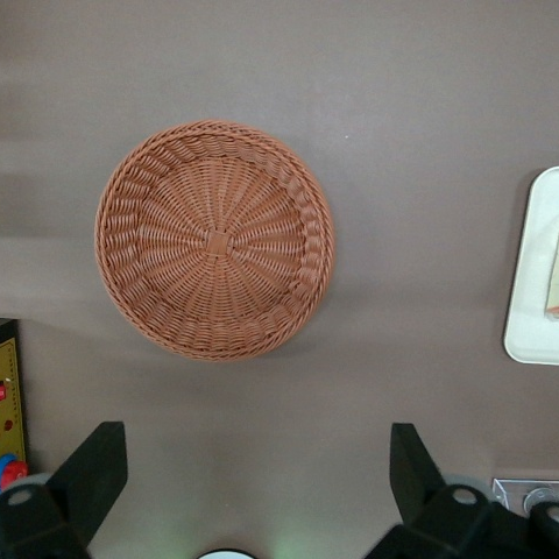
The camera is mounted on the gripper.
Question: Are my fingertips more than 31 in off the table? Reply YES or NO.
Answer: NO.

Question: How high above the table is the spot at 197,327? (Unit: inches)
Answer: 0.8

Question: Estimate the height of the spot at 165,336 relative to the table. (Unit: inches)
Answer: 1.8

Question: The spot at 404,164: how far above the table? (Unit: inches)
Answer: 0.0

